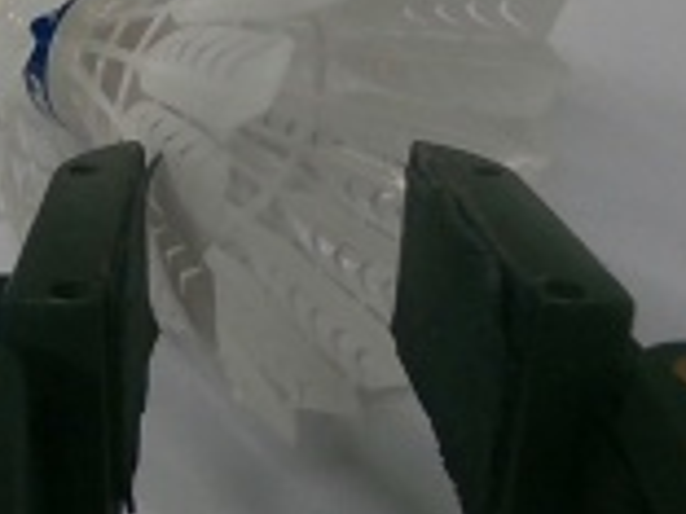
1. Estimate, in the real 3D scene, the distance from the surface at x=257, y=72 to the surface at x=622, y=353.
5.1 cm
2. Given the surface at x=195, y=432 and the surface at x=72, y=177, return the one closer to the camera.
the surface at x=72, y=177
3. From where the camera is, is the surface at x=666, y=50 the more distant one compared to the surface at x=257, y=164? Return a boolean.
true
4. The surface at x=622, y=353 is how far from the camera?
7.9 cm
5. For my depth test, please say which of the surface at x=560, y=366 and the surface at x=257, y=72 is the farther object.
the surface at x=257, y=72
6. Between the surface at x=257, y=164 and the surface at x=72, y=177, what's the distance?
2.6 cm
